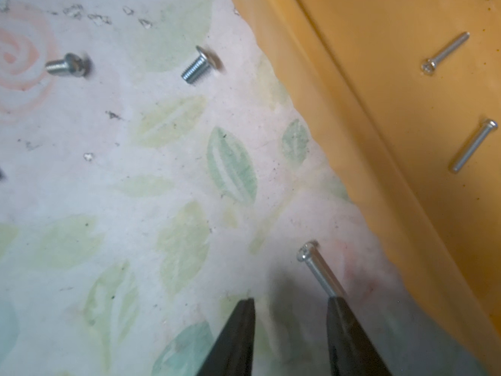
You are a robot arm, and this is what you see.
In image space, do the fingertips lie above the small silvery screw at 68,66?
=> No.
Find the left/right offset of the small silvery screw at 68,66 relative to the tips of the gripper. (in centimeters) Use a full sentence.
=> Lining my fingers up with the small silvery screw at 68,66 takes a sideways move of 9.5 centimeters to the left.
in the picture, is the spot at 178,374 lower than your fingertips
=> Yes.
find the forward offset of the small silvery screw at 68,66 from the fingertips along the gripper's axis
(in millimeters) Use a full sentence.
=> Only counting the approach direction, the small silvery screw at 68,66 is forward of the fingertip plane by 53 millimeters.
